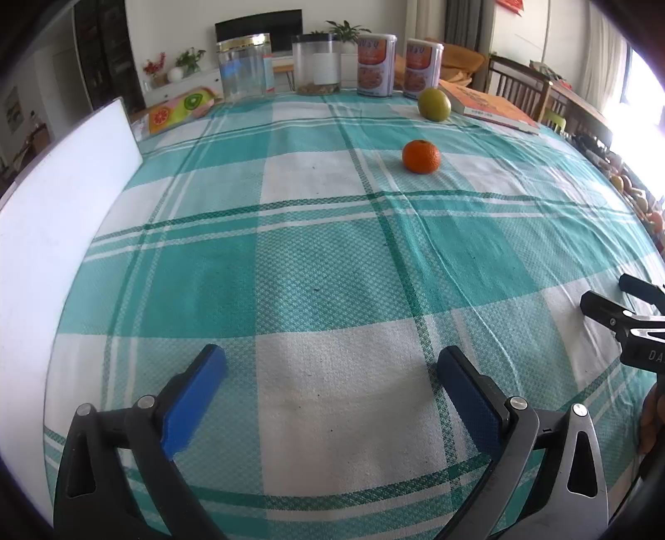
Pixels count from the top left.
What's nearer the camera in this picture, the yellow-green round fruit at 434,104 or the small orange at 420,155?
Answer:
The small orange
The fruit-print packet at 179,109 vs pixel 316,310: is the first one farther from the camera? (yes/no)
Answer:
Yes
How far away from the viewer does pixel 196,324 sit?
Answer:
122 millimeters
